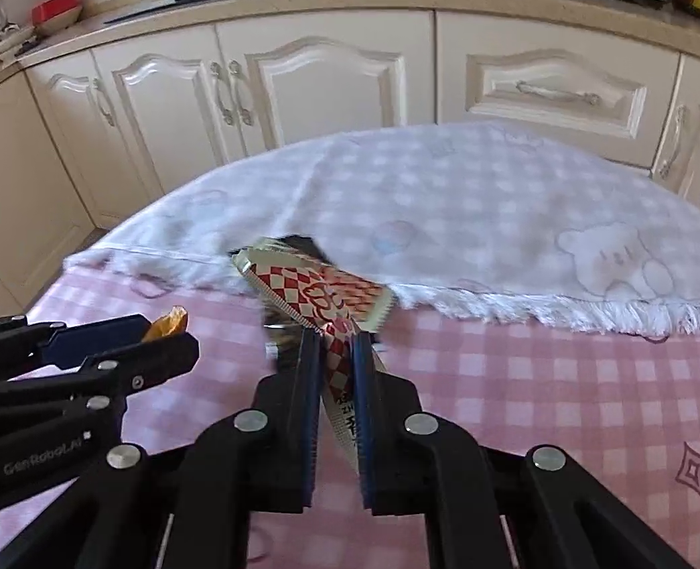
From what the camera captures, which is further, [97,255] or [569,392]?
[97,255]

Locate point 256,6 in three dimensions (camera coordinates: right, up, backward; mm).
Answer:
(-160, 475, -582)

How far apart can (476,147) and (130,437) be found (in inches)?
12.45

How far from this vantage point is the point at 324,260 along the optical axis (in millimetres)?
245

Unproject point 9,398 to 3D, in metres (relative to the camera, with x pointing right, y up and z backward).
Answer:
(-0.100, -0.038, -0.089)

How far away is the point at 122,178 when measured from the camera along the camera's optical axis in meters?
1.08

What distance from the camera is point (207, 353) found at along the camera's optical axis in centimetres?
21.0

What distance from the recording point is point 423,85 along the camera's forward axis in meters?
0.62

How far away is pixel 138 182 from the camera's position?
3.511 ft

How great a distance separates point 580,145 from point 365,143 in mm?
471

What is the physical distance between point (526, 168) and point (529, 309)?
139mm

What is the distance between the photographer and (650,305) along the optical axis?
0.635 feet

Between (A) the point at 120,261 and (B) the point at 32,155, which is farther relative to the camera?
(B) the point at 32,155

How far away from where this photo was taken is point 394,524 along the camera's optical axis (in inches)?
5.78

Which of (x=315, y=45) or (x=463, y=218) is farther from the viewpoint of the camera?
(x=315, y=45)

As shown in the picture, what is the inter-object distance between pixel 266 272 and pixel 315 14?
590 millimetres

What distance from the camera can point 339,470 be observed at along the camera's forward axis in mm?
164

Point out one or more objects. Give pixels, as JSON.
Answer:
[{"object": "red-and-white checked wrapper", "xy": [317, 296]}]
